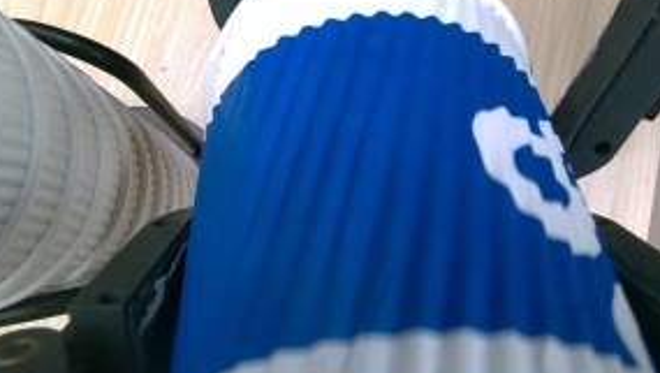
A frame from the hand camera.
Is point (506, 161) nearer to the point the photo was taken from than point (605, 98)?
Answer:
Yep
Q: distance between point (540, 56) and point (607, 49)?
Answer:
Approx. 21.0 centimetres
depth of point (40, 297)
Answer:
Approx. 13.3 centimetres
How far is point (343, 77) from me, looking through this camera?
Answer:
Approx. 6.7 centimetres
